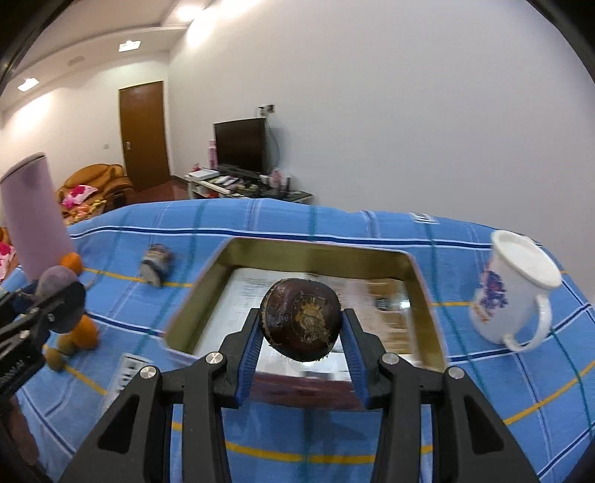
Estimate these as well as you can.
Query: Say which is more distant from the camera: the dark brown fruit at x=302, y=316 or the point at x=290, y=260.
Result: The point at x=290, y=260.
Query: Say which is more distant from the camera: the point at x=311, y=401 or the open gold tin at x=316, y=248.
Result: The open gold tin at x=316, y=248.
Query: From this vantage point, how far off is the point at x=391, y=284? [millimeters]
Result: About 242 millimeters.
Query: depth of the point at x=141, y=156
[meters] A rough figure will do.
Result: About 3.16 meters.
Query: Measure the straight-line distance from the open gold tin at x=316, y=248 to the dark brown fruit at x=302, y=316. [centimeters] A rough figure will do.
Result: About 14 centimeters.
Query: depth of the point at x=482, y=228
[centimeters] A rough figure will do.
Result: About 26 centimeters.
